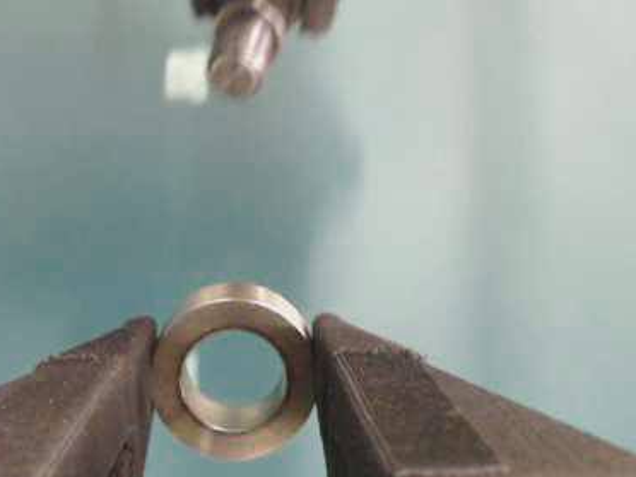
Query: Roughly how far is the washer at (235, 368) from the surface at (426, 113) in the actual scene? A rough figure will do.
Result: Around 9 cm.
Query: which one closer to camera, the washer at (235, 368) or the surface at (563, 50)?
Result: The washer at (235, 368) is closer to the camera.
Query: Find the distance between the surface at (159, 476) and the camera. A rough figure will do.
Result: About 23 cm.
Query: distance from the surface at (159, 476) to the surface at (113, 158)? A rough figure will do.
Result: 8 cm or so.
Query: Along the viewing direction, how far away is the surface at (604, 418)? A rough figure will do.
Result: About 26 cm from the camera.
Query: How far from the camera would you say the surface at (325, 248) is? A rough figure will do.
Result: Roughly 26 cm.
Query: Length of the straight line joining the surface at (325, 248) and the surface at (563, 50)? A rough figure will do.
Result: The distance is about 10 cm.
Query: What's the distance to the surface at (426, 113) from the camera position? A rough figure will do.
Result: Roughly 29 cm from the viewpoint.
